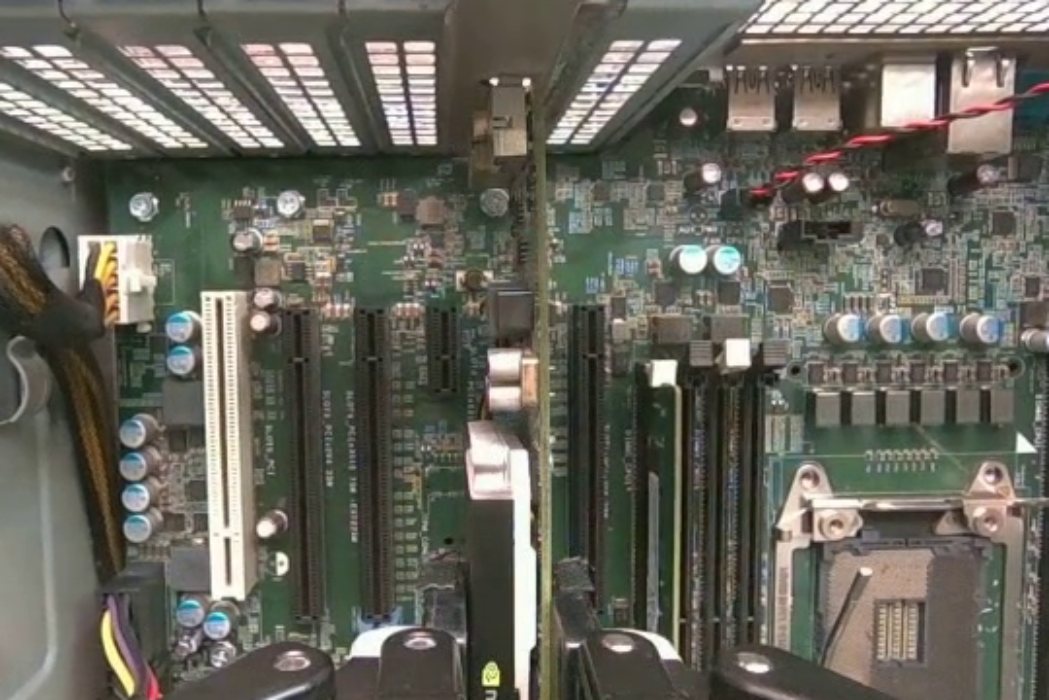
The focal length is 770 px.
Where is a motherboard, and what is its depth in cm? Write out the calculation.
Position in the image: (799, 378)
Edge pixels: (114, 359), (1048, 432)
Size in pixels = √((1048 - 114)² + (432 - 359)²) = 937 px
Real size ≈ 27.8 cm
Distance = focal length × real size / size in pixels = 770 × 27.8 / 937 = 22.8 cm
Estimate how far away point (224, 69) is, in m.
0.14
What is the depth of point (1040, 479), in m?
0.23
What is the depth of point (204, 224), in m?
0.22
